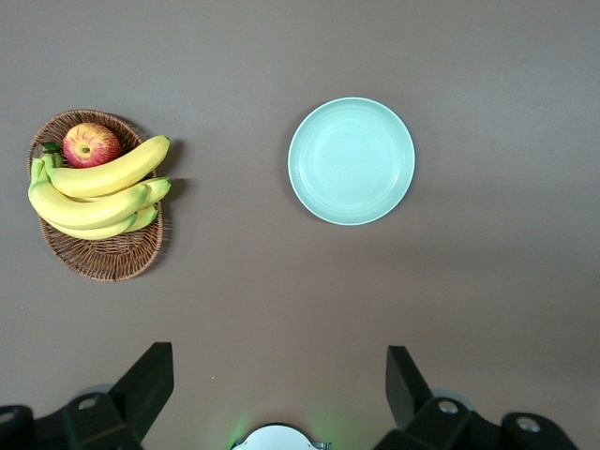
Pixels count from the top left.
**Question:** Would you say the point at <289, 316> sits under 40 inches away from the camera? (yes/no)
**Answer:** yes

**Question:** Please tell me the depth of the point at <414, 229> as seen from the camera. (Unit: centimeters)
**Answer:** Roughly 61.8 centimeters.

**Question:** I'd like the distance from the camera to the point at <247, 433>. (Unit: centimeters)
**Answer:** The camera is 72.1 centimeters from the point at <247, 433>.

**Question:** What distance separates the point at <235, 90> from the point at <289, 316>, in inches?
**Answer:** It comes to 15.6 inches.

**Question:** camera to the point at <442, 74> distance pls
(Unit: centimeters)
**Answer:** Around 56.0 centimeters.

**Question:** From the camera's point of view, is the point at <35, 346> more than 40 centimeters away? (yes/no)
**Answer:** yes

